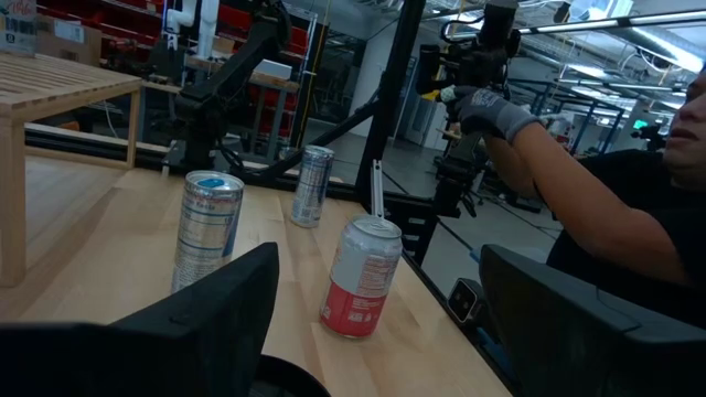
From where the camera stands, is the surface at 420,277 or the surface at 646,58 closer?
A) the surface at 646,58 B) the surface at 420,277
B)
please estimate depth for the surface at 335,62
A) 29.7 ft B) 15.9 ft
B)
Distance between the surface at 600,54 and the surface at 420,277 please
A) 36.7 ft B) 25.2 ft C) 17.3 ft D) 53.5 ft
C)
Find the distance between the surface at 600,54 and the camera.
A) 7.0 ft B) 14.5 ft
B)
